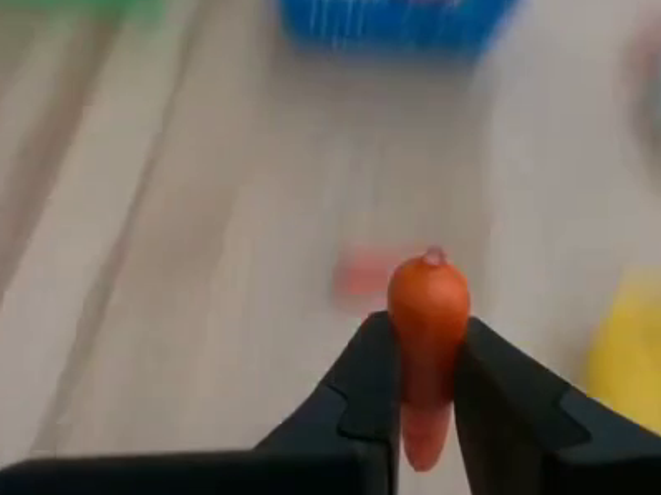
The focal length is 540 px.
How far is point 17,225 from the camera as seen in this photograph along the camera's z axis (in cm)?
27.8

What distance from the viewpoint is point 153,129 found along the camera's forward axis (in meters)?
0.310

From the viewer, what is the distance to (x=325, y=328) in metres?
0.265

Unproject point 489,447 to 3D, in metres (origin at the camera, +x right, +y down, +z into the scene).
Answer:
(0.024, 0.030, 0.077)

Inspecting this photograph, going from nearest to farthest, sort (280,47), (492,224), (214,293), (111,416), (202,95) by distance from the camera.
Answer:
(111,416), (214,293), (492,224), (202,95), (280,47)

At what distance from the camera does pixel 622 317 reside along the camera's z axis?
22.7 cm

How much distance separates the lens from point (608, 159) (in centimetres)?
32.6

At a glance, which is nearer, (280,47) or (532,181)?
(532,181)

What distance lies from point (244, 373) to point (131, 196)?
11.3cm

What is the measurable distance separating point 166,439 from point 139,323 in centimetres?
5.5

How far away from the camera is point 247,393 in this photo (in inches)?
9.78

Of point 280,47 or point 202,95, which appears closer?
point 202,95

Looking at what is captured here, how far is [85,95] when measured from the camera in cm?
31.7

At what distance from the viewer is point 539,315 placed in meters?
0.275

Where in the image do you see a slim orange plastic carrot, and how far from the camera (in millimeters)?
(426, 326), 92 millimeters

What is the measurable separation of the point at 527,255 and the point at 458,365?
8.54 inches

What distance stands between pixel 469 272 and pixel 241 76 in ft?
0.593

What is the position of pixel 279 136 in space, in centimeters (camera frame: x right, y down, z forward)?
(-2.9, -6.4, 31.5)
